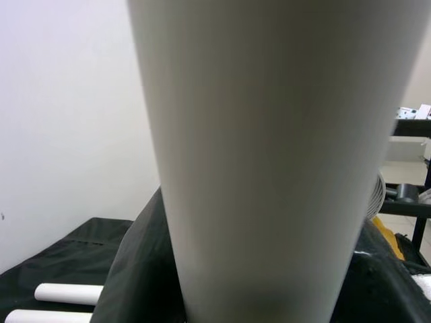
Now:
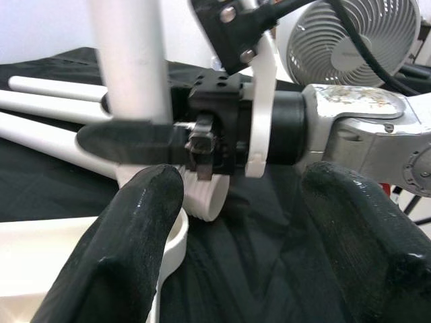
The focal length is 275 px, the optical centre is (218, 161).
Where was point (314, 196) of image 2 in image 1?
on the gripper
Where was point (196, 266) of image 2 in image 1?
out of view
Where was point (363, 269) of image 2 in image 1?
on the gripper
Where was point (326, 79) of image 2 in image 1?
hidden
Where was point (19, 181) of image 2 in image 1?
out of view
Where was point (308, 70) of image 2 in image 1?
hidden
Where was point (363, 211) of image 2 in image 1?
on the gripper
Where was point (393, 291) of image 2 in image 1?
on the gripper
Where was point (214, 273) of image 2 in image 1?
out of view
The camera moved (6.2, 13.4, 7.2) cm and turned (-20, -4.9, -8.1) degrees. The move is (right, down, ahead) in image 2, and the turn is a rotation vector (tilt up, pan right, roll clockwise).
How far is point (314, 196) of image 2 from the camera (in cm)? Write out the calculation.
Match in image 1: it moves with the camera, so can't triangulate
Depth by eye: about 8.9 cm
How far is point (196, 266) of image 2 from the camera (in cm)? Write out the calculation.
Match in image 1: out of view, so can't triangulate
Depth by eye: about 19.6 cm
